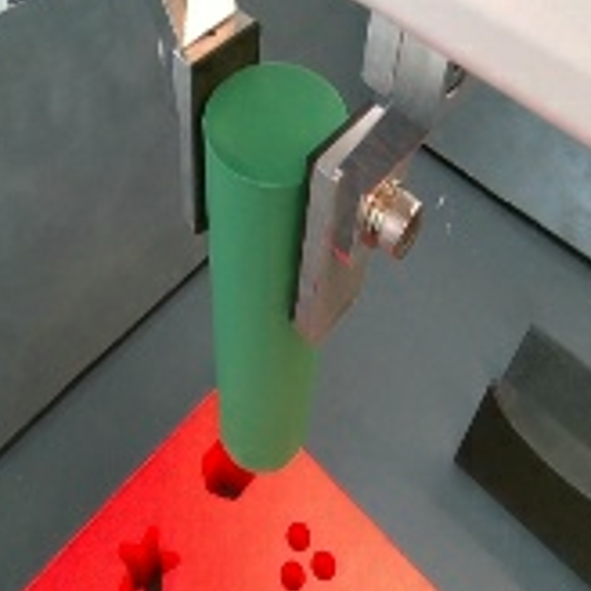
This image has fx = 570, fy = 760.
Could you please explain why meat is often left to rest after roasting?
Resting lets the juices settle back through the meat, so less is lost when it is carved.
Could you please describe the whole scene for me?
A gripper with metal jaws is holding a green cylinder upright above a red board with holes of various shapes. The surface around the board is dark grey, and a dark object with a curved face sits off to the right.
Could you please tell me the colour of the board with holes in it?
Bright red
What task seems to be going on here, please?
Inserting a peg into a hole
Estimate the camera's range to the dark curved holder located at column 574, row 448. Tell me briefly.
Maybe 460 mm.
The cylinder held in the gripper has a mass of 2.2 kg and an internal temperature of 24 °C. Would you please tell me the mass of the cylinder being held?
The mass of the held cylinder is 2.2 kg.
